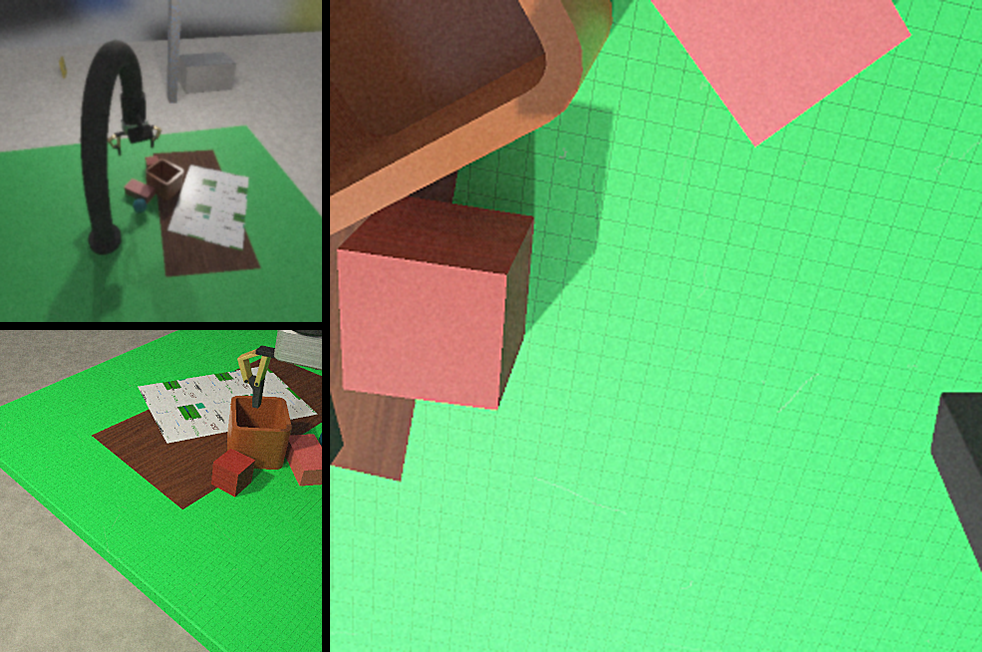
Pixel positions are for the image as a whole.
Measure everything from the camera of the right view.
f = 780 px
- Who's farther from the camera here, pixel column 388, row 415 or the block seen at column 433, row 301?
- Pixel column 388, row 415 is farther.
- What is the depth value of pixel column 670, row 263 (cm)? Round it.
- Pixel column 670, row 263 sits about 25 cm away.
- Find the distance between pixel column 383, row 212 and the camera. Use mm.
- It's roughly 232 mm from the lens.
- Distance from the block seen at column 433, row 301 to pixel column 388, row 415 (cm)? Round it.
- Just about 9 cm.
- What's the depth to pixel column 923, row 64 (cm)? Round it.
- Depth: 22 cm.
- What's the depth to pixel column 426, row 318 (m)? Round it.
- About 0.22 m from the camera.
